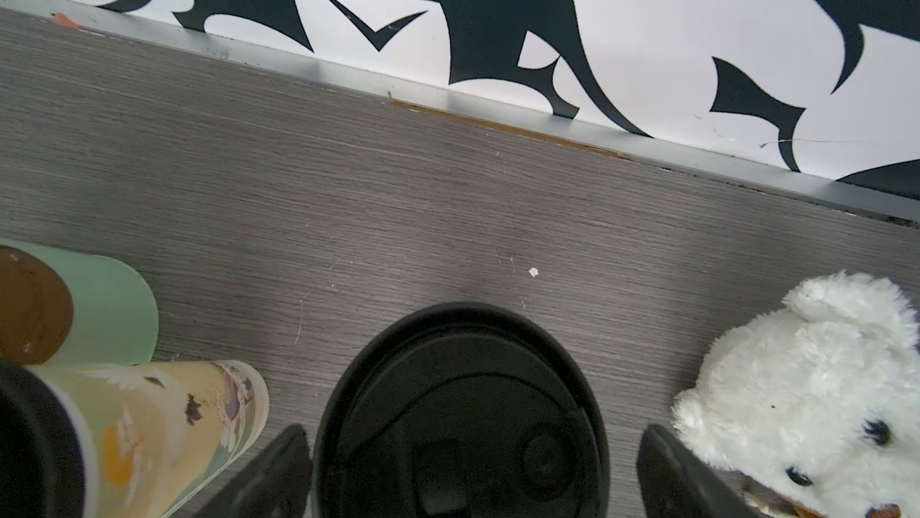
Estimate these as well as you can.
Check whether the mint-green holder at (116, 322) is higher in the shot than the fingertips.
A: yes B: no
A
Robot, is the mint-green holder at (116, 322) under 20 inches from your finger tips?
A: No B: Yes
B
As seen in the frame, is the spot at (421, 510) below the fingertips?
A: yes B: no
A
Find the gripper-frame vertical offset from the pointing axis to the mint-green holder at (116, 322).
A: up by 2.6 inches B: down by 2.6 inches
B
